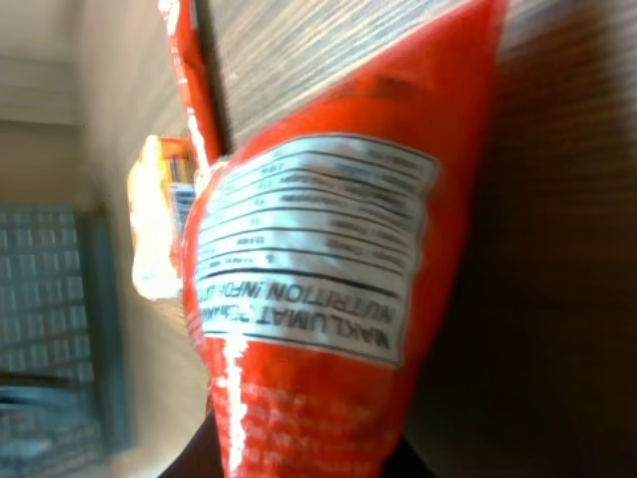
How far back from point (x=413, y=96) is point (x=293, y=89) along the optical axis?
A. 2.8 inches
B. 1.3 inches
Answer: A
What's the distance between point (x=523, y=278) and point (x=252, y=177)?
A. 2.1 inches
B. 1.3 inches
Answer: A
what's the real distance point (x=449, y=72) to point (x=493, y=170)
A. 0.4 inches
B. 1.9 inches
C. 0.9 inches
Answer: C
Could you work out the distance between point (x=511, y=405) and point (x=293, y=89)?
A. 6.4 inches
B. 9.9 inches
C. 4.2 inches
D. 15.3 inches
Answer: C
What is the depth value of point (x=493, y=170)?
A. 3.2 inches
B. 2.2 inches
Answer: A
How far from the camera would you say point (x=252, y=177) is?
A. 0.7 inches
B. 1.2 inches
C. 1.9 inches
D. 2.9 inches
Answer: D
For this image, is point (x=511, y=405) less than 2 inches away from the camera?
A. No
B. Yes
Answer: A
